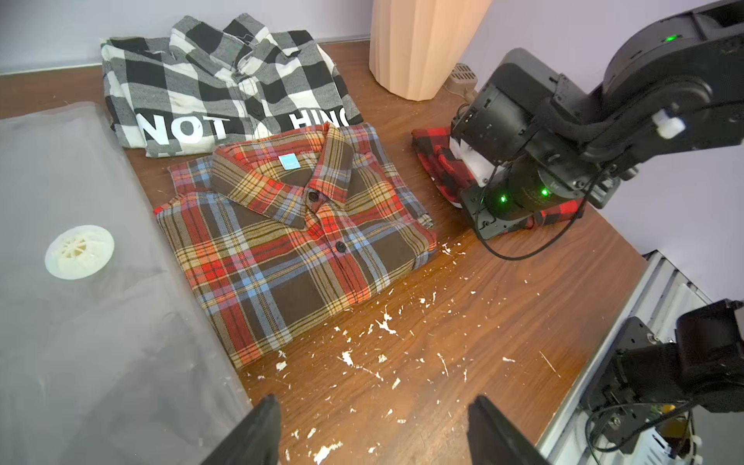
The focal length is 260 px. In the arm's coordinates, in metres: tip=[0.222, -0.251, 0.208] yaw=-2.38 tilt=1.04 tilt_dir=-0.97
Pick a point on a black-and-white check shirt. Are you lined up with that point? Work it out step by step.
Black-and-white check shirt: at (202, 88)
Going straight down, the gripper lands at: (318, 411)
Error right in the picture: about -0.189 m
Error up in the picture: about 0.332 m
Picture right, in the arm's axes = (cos(yaw), sin(yaw)) = (cos(-2.38), sin(-2.38)) = (-0.724, -0.690)
Picture up, in the arm's axes = (-sin(yaw), cos(yaw)) = (0.690, -0.724)
Move = error right * picture right + error up * picture up = -0.189 * (-0.724, -0.690) + 0.332 * (0.690, -0.724) = (0.366, -0.110) m
New position = tip + move = (0.222, -0.251) + (0.366, -0.110) = (0.588, -0.361) m
Distance to move = sqrt(0.366^2 + (-0.110)^2) = 0.382 m
Lined up (within 0.02 m)? 0.382 >= 0.02, so no
